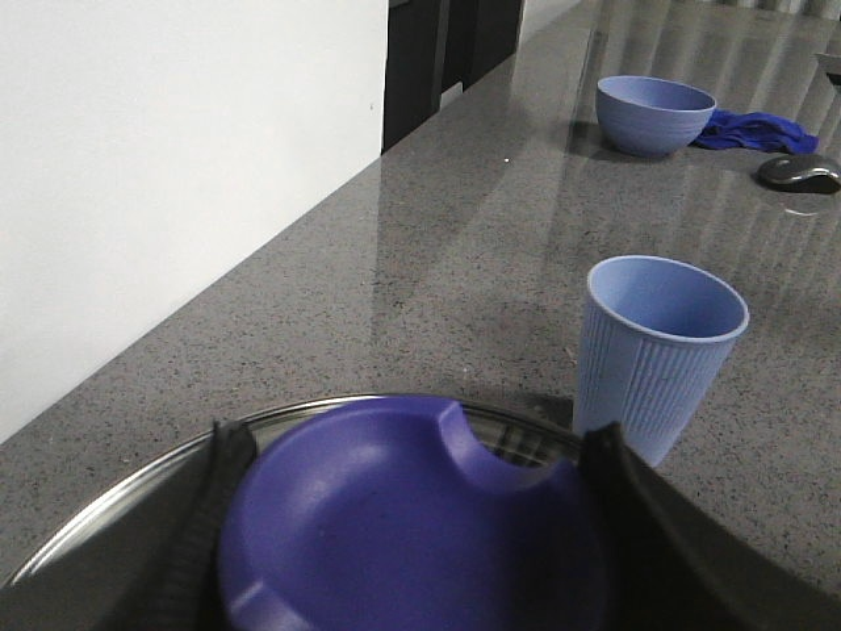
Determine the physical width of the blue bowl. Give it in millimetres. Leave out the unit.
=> 130
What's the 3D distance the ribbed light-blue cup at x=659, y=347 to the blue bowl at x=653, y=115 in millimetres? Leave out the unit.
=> 521
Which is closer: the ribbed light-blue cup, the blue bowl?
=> ribbed light-blue cup
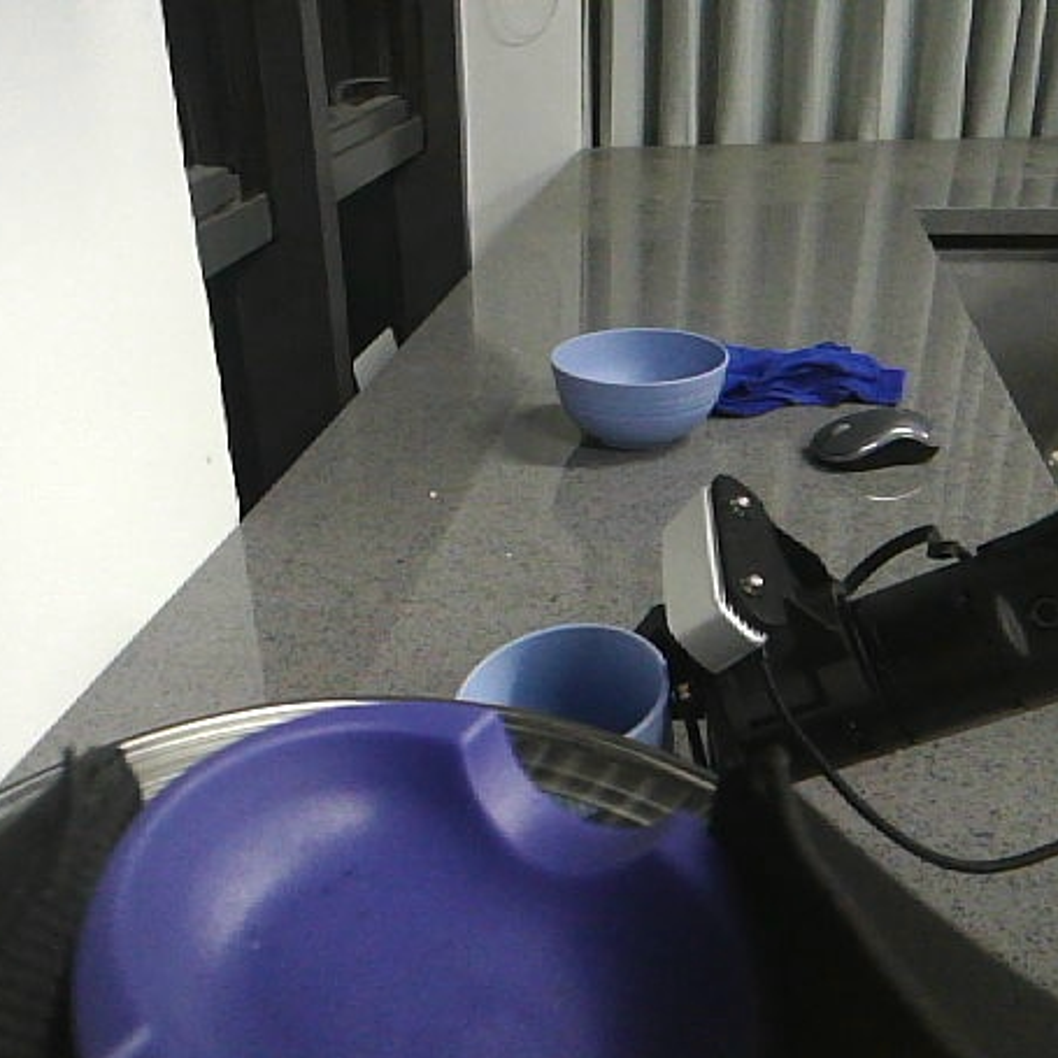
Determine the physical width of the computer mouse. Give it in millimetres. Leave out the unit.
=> 48
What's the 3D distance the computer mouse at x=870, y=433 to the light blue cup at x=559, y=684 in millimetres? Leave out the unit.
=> 500
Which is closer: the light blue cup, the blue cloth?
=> light blue cup
